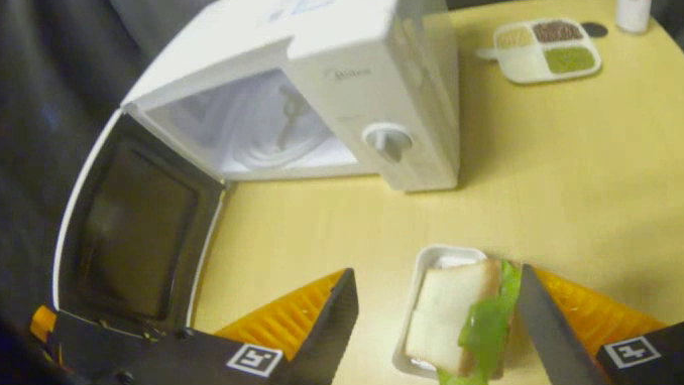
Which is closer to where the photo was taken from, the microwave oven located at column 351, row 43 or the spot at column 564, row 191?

microwave oven located at column 351, row 43

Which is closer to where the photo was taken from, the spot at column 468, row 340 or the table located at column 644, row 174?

spot at column 468, row 340

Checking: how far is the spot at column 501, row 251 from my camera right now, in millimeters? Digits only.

305

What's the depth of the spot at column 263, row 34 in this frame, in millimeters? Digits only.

242

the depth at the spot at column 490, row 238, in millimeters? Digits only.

317

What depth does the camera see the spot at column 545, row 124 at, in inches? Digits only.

12.9

